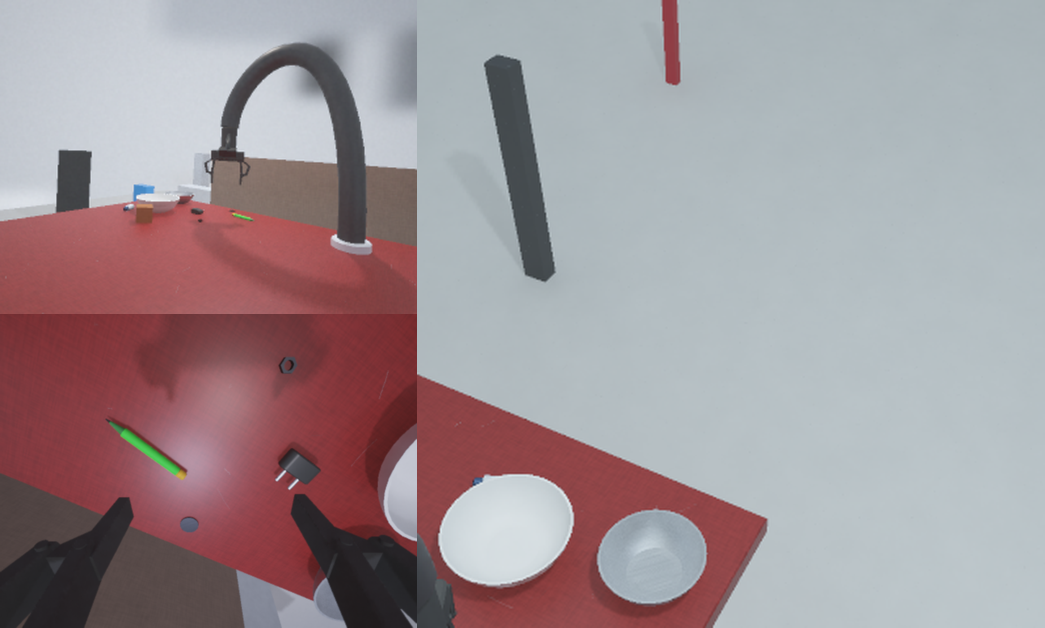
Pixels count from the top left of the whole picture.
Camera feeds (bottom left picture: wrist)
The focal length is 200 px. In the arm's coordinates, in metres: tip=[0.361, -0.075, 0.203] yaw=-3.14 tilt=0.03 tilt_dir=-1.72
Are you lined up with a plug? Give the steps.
Plug: pixel (297, 468)
Going straight down, the gripper lands at: (210, 443)
Offset right in the picture ≈ 0.090 m
Offset up in the picture ≈ -0.023 m
Picture right, in the arm's axes = (cos(yaw), sin(yaw)) = (cos(-3.14), sin(-3.14)) = (-1.000, -0.002)
Picture up, in the arm's axes = (-sin(yaw), cos(yaw)) = (0.002, -1.000)
Move = offset right * picture right + offset up * picture up = 0.090 * (-1.000, -0.002) + (-0.023) * (0.002, -1.000) = (-0.090, 0.023) m
New position = tip + move = (0.361, -0.075) + (-0.090, 0.023) = (0.271, -0.052) m
Length of the move = sqrt((-0.090)^2 + 0.023^2) = 0.093 m
Lined up (within 0.02 m)? 0.093 >= 0.02, so no
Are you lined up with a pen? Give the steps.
Pen: pixel (149, 450)
Going straight down, the gripper lands at: (210, 443)
Offset right in the picture ≈ -0.063 m
Offset up in the picture ≈ -0.003 m
Picture right, in the arm's axes = (cos(yaw), sin(yaw)) = (cos(-3.14), sin(-3.14)) = (-1.000, -0.002)
Picture up, in the arm's axes = (-sin(yaw), cos(yaw)) = (0.002, -1.000)
Move = offset right * picture right + offset up * picture up = -0.063 * (-1.000, -0.002) + (-0.003) * (0.002, -1.000) = (0.063, 0.003) m
New position = tip + move = (0.361, -0.075) + (0.063, 0.003) = (0.424, -0.072) m
Length of the move = sqrt(0.063^2 + 0.003^2) = 0.063 m
Lined up (within 0.02 m)? 0.063 >= 0.02, so no
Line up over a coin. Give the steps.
Coin: pixel (188, 524)
Going straight down, the gripper lands at: (210, 443)
Offset right in the picture ≈ -0.028 m
Offset up in the picture ≈ -0.105 m
Picture right, in the arm's axes = (cos(yaw), sin(yaw)) = (cos(-3.14), sin(-3.14)) = (-1.000, -0.002)
Picture up, in the arm's axes = (-sin(yaw), cos(yaw)) = (0.002, -1.000)
Move = offset right * picture right + offset up * picture up = -0.028 * (-1.000, -0.002) + (-0.105) * (0.002, -1.000) = (0.028, 0.105) m
New position = tip + move = (0.361, -0.075) + (0.028, 0.105) = (0.389, 0.030) m
Length of the move = sqrt(0.028^2 + 0.105^2) = 0.109 m
Lined up to begin with (within 0.02 m)? 0.109 >= 0.02, so no
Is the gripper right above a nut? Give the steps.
Nut: pixel (292, 365)
Going straight down, the gripper lands at: (210, 443)
Offset right in the picture ≈ 0.076 m
Offset up in the picture ≈ 0.072 m
Picture right, in the arm's axes = (cos(yaw), sin(yaw)) = (cos(-3.14), sin(-3.14)) = (-1.000, -0.002)
Picture up, in the arm's axes = (-sin(yaw), cos(yaw)) = (0.002, -1.000)
Move = offset right * picture right + offset up * picture up = 0.076 * (-1.000, -0.002) + 0.072 * (0.002, -1.000) = (-0.076, -0.072) m
New position = tip + move = (0.361, -0.075) + (-0.076, -0.072) = (0.285, -0.147) m
Length of the move = sqrt((-0.076)^2 + (-0.072)^2) = 0.105 m
Lined up (within 0.02 m)? 0.105 >= 0.02, so no
